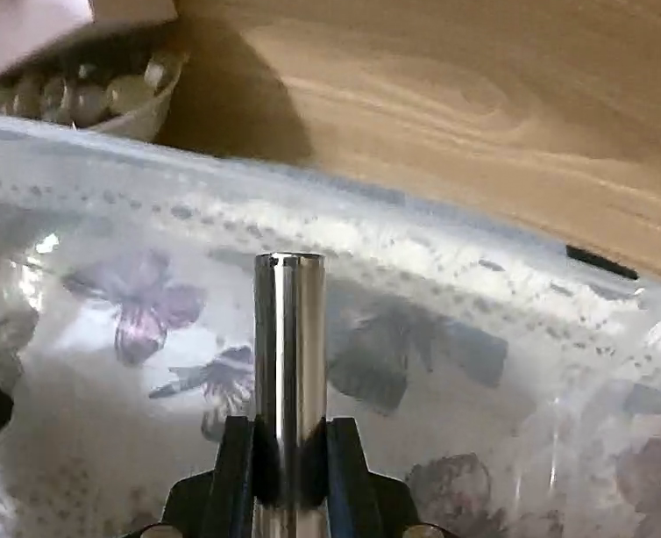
(1) What distance separates pixel [374, 374] from the camera?
[A] 10.4 centimeters
[B] 18.7 centimeters
Solution: B
(2) What distance separates pixel [568, 486] from the camera?
[A] 58.6 centimeters
[B] 16.5 centimeters
[C] 31.1 centimeters
[D] 8.7 centimeters
Solution: B
(3) What distance separates pixel [138, 482] from the camera?
[A] 15.0 centimeters
[B] 9.8 centimeters
[C] 6.4 centimeters
Solution: A
(4) What distance separates pixel [434, 174] from the camera?
[A] 53.1 centimeters
[B] 27.6 centimeters
Solution: B
(5) What distance separates pixel [617, 256] from the camera?
[A] 37.8 centimeters
[B] 53.1 centimeters
[C] 27.0 centimeters
[D] 19.2 centimeters
Solution: C
(6) What distance separates pixel [295, 321] from the camera?
[A] 11.2 centimeters
[B] 2.6 centimeters
[C] 5.4 centimeters
Solution: A
